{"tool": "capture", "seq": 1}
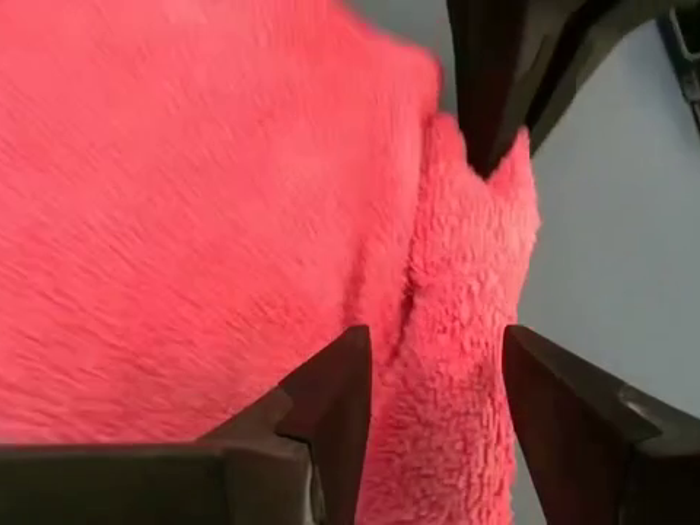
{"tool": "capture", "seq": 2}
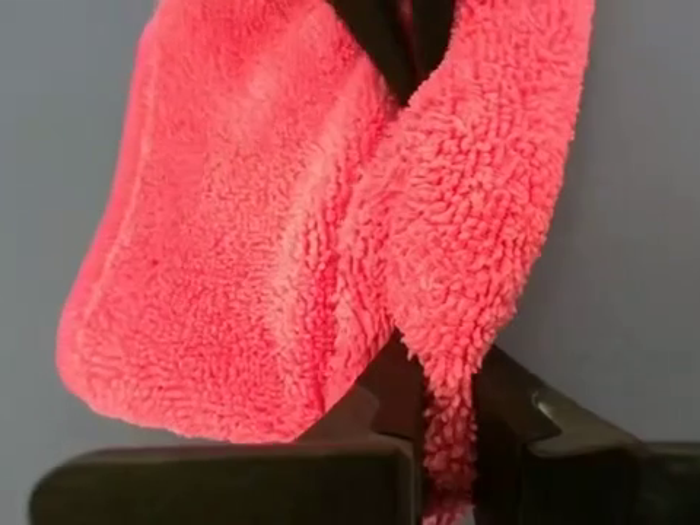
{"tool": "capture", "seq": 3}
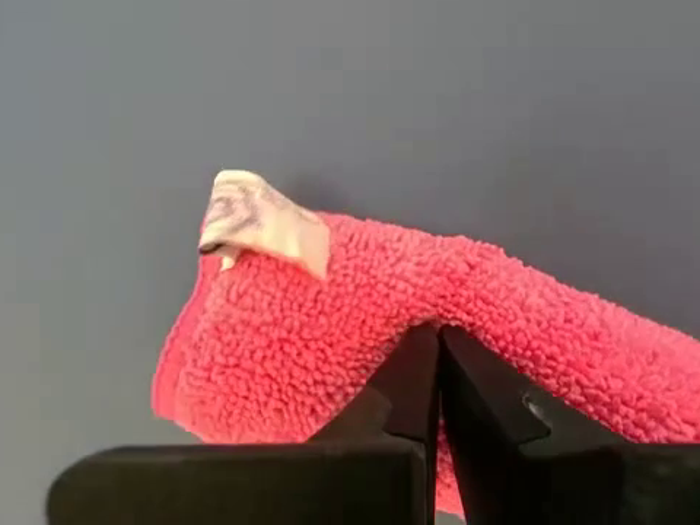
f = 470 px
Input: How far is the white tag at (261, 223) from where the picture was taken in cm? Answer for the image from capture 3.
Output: Depth: 10.2 cm.
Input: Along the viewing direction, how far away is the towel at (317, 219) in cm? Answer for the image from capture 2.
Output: It's roughly 11.9 cm from the lens.
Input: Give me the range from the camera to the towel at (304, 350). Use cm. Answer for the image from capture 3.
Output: Its depth is about 10.2 cm.
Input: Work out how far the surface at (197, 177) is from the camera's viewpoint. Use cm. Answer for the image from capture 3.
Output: It's 12.9 cm away.
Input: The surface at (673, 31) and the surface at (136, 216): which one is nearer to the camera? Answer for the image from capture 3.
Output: The surface at (673, 31) is nearer.
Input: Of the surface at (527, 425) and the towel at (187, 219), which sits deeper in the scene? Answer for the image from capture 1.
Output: It's the towel at (187, 219).
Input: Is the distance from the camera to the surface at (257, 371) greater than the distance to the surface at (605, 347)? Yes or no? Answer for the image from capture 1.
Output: no
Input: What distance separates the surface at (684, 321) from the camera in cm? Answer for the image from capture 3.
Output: Roughly 11.1 cm from the viewpoint.
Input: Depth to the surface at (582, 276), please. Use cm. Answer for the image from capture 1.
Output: It's about 19.9 cm away.
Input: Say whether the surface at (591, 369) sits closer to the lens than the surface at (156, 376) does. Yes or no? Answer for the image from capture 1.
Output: yes
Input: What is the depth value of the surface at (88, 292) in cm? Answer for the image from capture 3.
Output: About 14.1 cm.
